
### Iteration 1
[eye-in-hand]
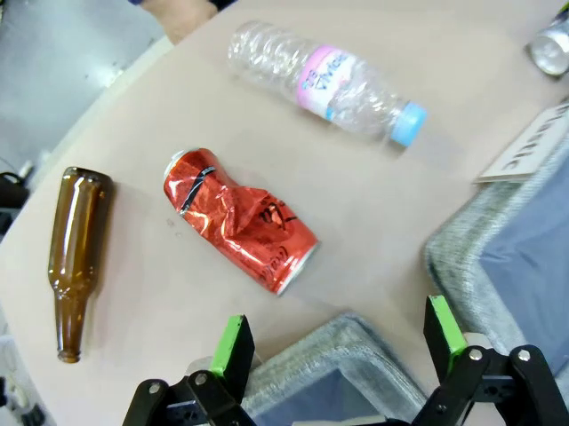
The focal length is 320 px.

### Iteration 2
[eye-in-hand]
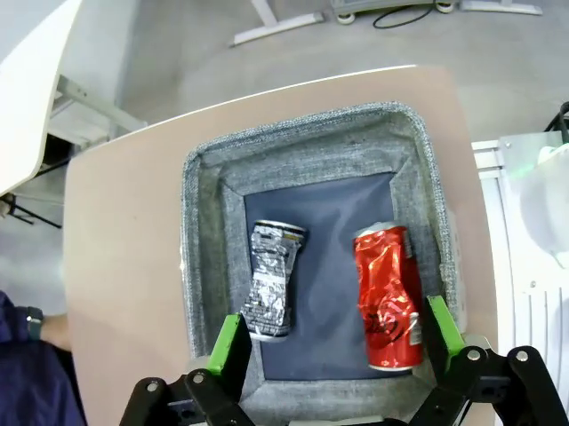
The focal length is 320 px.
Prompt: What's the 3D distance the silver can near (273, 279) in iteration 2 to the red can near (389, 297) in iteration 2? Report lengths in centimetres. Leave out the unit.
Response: 10.6

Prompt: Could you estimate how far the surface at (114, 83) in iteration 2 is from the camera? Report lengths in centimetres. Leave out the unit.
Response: 160.8

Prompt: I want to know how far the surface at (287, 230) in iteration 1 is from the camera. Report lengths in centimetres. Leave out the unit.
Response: 21.4

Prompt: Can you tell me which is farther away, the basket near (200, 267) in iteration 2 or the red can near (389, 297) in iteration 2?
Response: basket

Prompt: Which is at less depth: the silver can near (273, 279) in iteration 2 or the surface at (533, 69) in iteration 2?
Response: silver can near (273, 279) in iteration 2

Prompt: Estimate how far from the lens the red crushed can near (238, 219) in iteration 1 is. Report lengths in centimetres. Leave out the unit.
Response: 21.7

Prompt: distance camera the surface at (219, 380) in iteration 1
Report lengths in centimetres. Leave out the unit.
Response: 9.6

